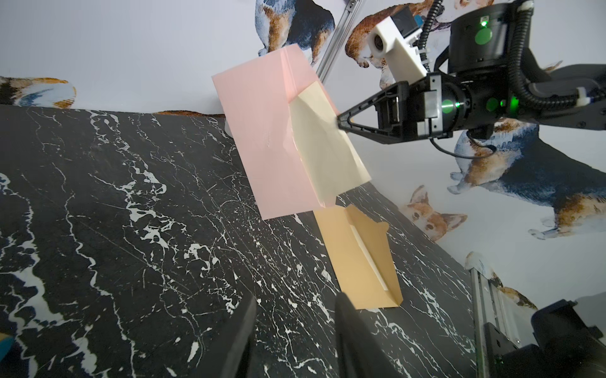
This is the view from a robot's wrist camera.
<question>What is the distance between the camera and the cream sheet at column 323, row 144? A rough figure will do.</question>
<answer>Around 26 centimeters.</answer>
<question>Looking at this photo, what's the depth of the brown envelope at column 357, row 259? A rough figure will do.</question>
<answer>It's roughly 40 centimeters from the lens.</answer>
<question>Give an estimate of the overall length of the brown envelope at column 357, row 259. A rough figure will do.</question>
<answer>around 21 centimeters</answer>
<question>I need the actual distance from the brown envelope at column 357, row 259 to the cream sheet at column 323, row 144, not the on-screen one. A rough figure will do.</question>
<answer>Around 24 centimeters, point to point.</answer>
